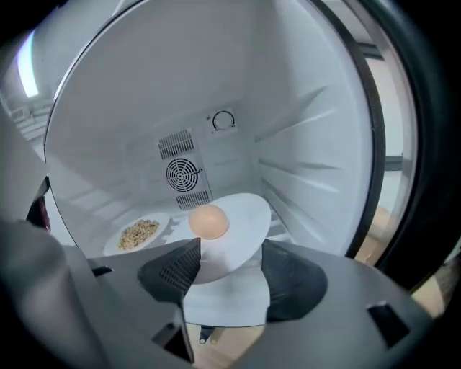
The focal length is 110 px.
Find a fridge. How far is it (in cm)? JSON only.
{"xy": [317, 151], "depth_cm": 5.4}
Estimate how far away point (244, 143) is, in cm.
21.8
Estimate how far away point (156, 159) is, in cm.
23.6
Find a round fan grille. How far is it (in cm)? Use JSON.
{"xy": [180, 173], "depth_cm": 23.5}
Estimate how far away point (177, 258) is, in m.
0.07
